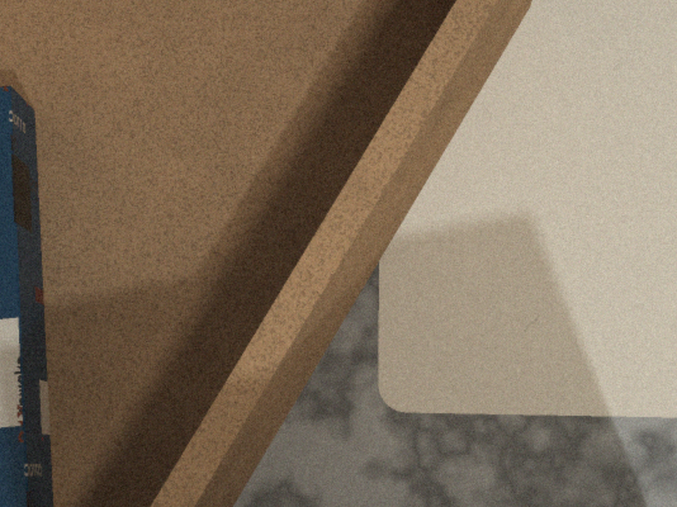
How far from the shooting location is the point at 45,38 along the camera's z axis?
0.566 metres

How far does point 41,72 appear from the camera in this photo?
564mm

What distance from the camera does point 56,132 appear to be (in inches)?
22.00

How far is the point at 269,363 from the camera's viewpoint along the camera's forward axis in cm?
42.1

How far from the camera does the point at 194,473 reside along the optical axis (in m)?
0.416

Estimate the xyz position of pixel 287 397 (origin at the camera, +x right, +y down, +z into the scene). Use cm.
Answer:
(-2.0, 5.5, 49.8)

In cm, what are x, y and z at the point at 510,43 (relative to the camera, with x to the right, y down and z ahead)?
(7.4, -9.0, 56.1)

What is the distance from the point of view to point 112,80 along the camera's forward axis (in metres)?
0.562

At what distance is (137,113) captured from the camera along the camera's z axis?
1.833 ft

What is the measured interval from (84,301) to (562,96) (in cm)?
22.0

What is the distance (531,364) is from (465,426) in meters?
0.037

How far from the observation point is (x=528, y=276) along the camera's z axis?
54.4 cm

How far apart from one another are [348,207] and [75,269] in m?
0.167

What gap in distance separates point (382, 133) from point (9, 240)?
16.6 centimetres

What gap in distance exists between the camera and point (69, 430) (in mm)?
537

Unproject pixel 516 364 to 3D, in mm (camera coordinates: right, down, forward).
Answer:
(73, 45, 538)
